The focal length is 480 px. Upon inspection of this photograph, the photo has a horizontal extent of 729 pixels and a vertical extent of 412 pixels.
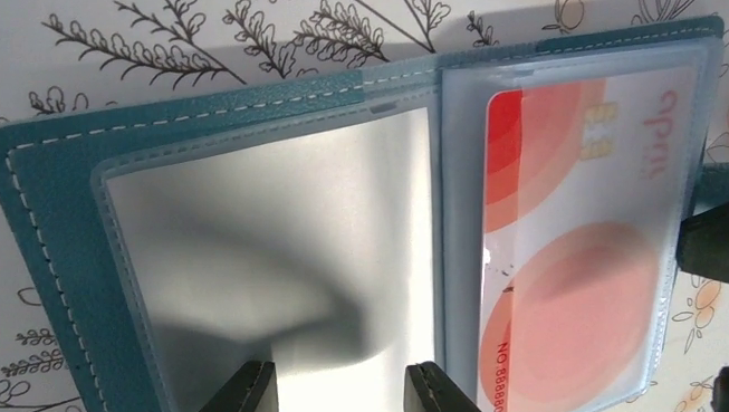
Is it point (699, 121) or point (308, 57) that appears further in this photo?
point (699, 121)

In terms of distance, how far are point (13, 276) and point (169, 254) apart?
2.5 centimetres

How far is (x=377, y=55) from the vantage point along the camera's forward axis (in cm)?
9.2

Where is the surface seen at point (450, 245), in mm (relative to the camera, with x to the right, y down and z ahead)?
(18, 8, 105)

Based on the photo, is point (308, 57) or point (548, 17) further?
point (548, 17)

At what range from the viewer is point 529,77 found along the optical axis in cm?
9.3

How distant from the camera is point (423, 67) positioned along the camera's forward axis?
0.310ft

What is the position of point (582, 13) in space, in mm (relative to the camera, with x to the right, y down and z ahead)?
(48, -43, 111)

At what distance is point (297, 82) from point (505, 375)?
0.081 meters

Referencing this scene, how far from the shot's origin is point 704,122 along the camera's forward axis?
0.122m

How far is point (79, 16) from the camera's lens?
69 mm

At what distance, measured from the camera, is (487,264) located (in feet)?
0.332

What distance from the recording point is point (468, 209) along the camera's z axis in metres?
0.099

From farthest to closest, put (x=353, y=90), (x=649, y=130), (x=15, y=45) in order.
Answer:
1. (x=649, y=130)
2. (x=353, y=90)
3. (x=15, y=45)

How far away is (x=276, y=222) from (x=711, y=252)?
0.111 m

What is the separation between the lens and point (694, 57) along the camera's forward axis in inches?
4.32

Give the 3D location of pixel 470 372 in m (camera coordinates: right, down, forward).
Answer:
(0.024, 0.038, 0.112)

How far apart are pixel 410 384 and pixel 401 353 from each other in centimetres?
1.7

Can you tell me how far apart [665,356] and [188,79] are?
0.591 feet

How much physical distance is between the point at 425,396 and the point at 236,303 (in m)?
0.038

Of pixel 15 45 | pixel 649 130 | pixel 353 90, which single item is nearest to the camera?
pixel 15 45

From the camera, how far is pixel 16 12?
0.066m

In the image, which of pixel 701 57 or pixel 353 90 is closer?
pixel 353 90
